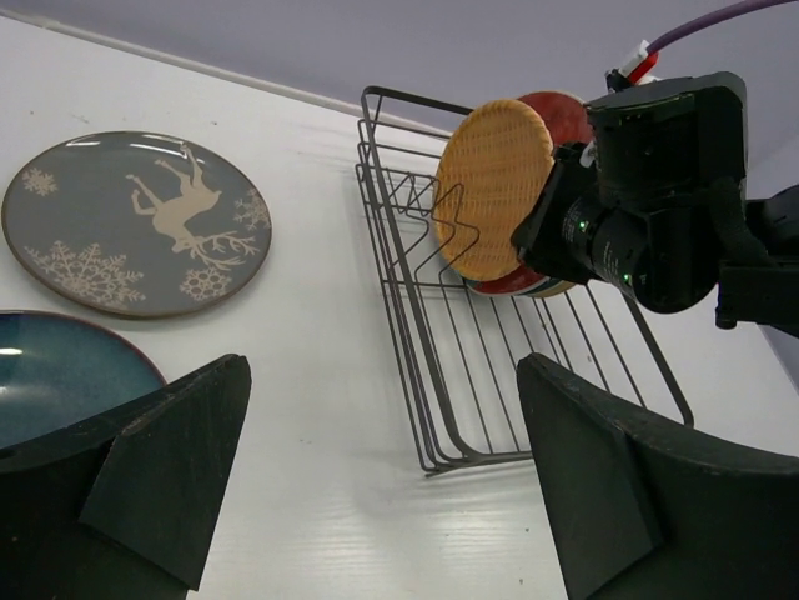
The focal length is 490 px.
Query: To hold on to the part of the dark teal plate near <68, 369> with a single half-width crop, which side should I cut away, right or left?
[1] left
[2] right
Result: 2
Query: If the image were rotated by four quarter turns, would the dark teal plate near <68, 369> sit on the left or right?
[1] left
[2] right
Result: 1
